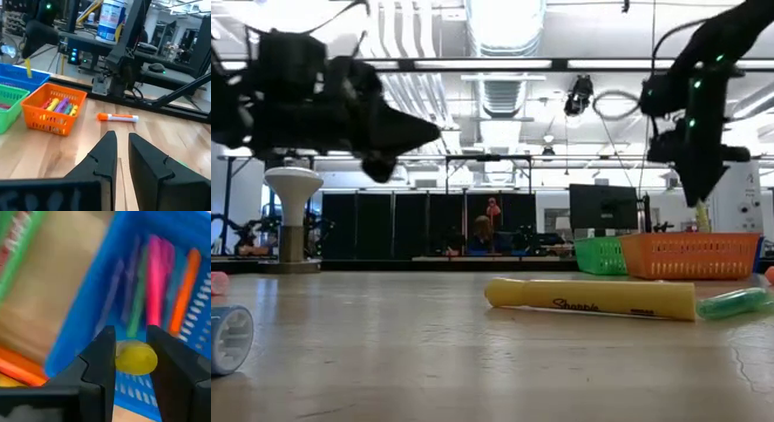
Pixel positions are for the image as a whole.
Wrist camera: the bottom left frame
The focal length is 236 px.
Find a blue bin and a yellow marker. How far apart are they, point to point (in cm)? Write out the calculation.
Blue bin: pixel (173, 299), depth ≈ 21.5 cm
Yellow marker: pixel (135, 357), depth ≈ 8.5 cm
Gap across the image ≈ 5.1 cm
Depth gap = 21.5 - 8.5 = 13.0 cm
Total distance = sqrt(gap across the image^2 + depth gap^2) = sqrt(5.1^2 + 13.0^2) = 14.0 cm
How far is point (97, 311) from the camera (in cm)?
20.5
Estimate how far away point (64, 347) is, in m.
0.164
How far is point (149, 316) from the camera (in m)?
0.203
